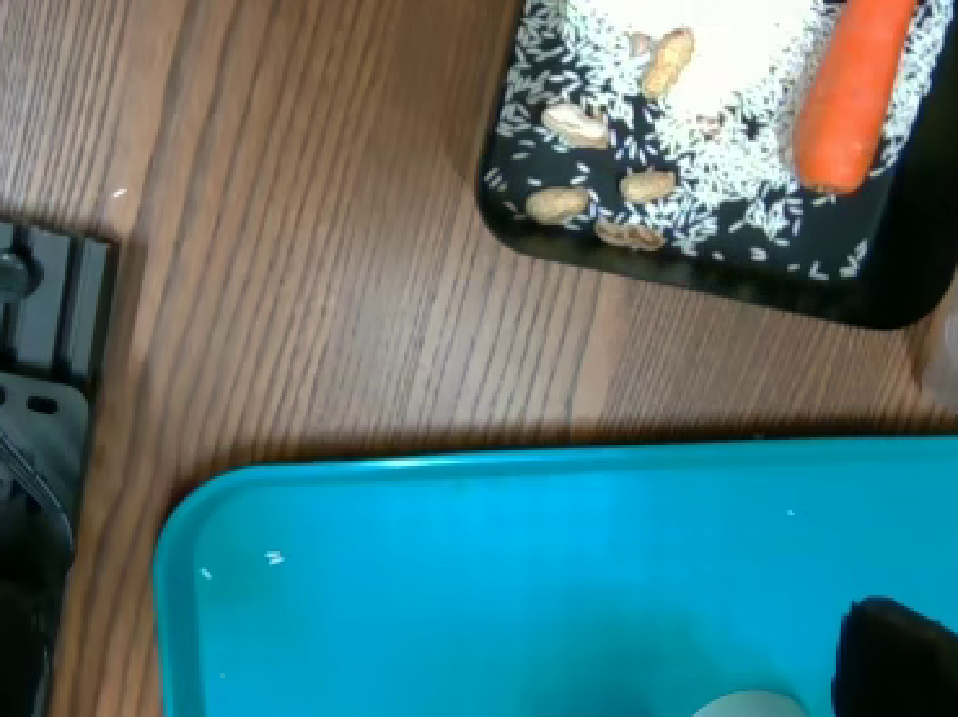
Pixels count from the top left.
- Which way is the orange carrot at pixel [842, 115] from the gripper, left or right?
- Looks like right.
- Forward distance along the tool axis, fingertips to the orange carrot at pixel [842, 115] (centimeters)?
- About 24.4 cm, forward only.
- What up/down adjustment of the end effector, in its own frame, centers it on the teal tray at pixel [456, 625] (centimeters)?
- You'd move 20.9 cm down.
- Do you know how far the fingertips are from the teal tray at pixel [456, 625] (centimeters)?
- Around 29.5 cm, I'd say.
